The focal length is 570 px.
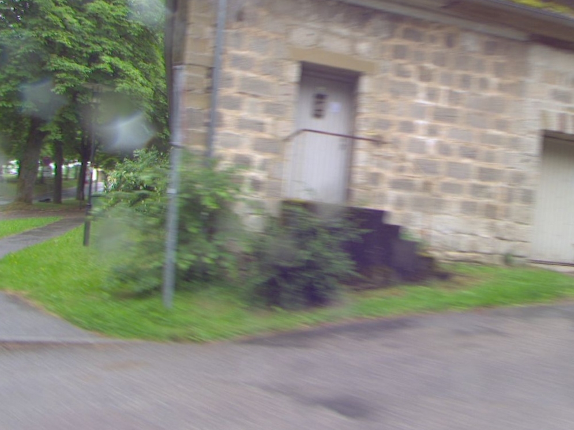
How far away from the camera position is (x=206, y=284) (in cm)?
792

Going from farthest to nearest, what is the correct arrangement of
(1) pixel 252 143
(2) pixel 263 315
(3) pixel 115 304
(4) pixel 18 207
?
(4) pixel 18 207 > (1) pixel 252 143 > (3) pixel 115 304 > (2) pixel 263 315

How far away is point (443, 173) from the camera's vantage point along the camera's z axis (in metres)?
9.01

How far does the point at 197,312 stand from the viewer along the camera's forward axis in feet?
22.3

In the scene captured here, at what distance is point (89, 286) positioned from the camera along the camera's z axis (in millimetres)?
8383

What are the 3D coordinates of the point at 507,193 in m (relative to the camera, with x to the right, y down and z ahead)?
(3.73, -0.36, 9.28)

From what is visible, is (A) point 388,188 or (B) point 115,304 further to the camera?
(A) point 388,188

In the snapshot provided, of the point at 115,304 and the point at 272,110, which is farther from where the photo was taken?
the point at 272,110

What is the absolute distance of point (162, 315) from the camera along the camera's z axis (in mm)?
6657

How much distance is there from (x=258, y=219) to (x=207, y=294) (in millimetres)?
1483

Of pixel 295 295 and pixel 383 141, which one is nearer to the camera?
pixel 295 295

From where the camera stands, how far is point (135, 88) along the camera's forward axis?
26.0 meters

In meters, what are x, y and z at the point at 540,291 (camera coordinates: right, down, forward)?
(3.46, 1.00, 7.37)

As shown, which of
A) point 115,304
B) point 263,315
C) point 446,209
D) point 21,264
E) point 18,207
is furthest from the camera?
point 18,207

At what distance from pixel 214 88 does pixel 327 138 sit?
1.93 m

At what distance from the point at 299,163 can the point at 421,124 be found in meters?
2.03

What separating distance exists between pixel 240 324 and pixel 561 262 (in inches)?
262

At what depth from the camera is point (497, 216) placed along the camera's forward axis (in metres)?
9.24

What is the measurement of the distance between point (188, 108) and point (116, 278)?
8.78 feet

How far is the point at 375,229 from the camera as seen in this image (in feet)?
24.5

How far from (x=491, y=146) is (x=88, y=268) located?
6.94 m

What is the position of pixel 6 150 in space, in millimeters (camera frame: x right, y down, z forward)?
(-13984, -3078, 31032)

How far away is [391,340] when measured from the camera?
5.48m
